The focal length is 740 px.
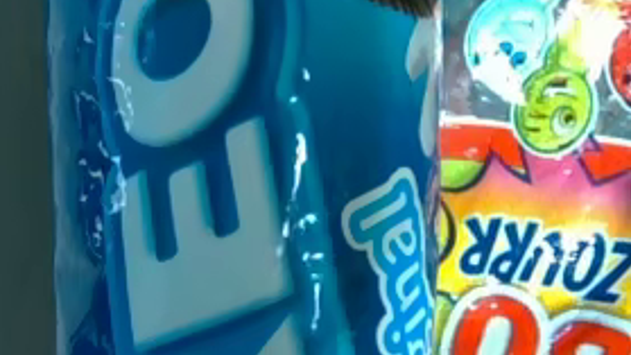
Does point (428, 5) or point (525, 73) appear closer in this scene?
point (428, 5)

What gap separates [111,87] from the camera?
6.0cm

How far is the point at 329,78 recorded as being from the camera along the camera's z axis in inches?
2.49

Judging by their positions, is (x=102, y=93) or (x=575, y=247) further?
(x=575, y=247)

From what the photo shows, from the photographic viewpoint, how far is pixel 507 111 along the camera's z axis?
0.551ft

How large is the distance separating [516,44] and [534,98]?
1.2 cm

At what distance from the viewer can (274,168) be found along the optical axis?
62 mm

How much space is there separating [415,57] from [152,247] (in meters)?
0.029

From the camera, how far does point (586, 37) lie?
0.527ft

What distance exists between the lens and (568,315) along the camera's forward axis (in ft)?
0.545

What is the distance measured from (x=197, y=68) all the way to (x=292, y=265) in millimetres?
18

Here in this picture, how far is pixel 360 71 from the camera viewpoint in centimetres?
6.4

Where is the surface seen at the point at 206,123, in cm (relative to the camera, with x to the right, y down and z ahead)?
(-0.9, -0.4, 6.1)

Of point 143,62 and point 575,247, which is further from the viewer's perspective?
point 575,247

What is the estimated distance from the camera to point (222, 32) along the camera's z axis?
2.39 inches

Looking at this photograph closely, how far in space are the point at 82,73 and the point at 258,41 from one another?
0.050ft

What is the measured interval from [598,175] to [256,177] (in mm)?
120

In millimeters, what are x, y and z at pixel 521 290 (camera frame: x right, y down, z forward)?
(45, 26, 170)

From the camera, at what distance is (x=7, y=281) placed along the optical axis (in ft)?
0.784

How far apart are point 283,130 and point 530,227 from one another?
118mm

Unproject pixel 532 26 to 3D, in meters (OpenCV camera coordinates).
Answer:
(0.045, -0.032, 0.164)
